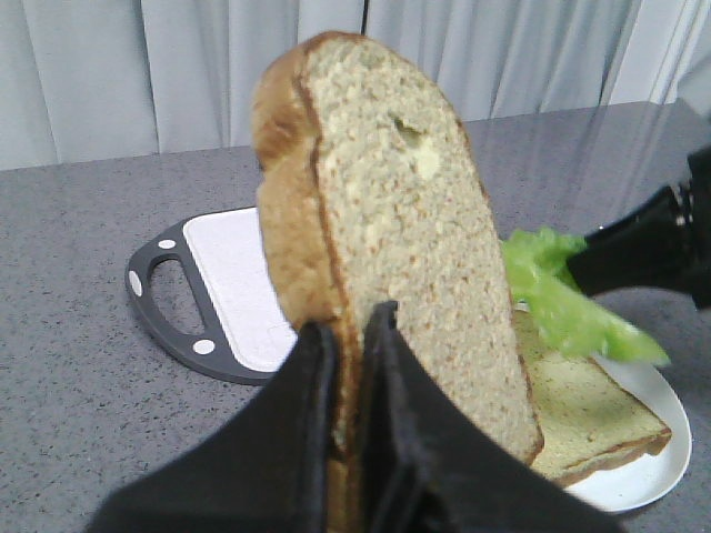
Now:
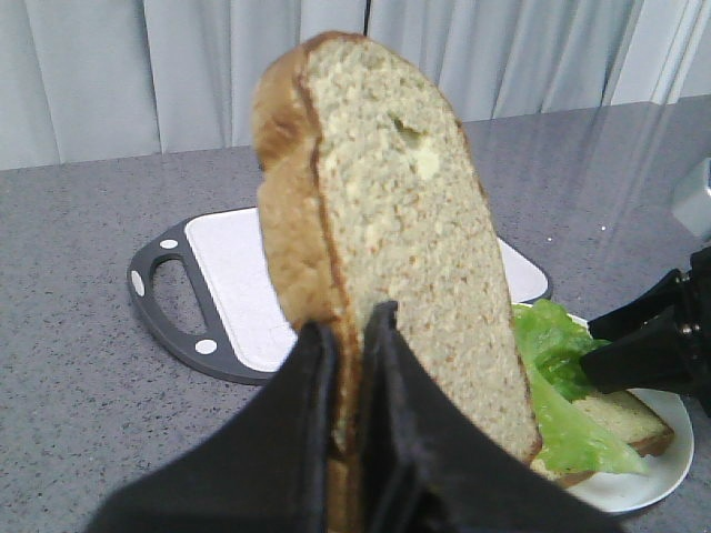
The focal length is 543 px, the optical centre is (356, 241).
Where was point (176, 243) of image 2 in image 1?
[174, 243]
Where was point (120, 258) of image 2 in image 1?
[118, 258]
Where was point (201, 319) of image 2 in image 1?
[199, 319]
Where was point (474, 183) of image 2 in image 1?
[475, 183]
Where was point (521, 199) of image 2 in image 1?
[520, 198]
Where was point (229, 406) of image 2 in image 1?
[227, 407]
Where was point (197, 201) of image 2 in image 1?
[195, 201]
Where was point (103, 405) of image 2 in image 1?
[101, 406]
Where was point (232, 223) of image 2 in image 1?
[231, 223]
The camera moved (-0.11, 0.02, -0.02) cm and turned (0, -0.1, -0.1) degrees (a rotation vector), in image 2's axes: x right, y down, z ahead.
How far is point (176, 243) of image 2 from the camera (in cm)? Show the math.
Same point in image 1: (174, 243)
Lens distortion: small
With the camera's turn undone = (174, 243) rotated by (0, 0.1, 0.1) degrees = (175, 243)
Parallax in x = 175 - 176 = -1 px, too small to triangulate
Estimated depth ≈ 51.5 cm
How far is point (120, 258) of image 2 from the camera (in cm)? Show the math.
Same point in image 1: (118, 258)
Lens distortion: small
With the camera's turn undone = (118, 258) rotated by (0, 0.1, 0.1) degrees = (119, 258)
Parallax in x = 119 - 120 = -1 px, too small to triangulate
Estimated depth ≈ 50.0 cm
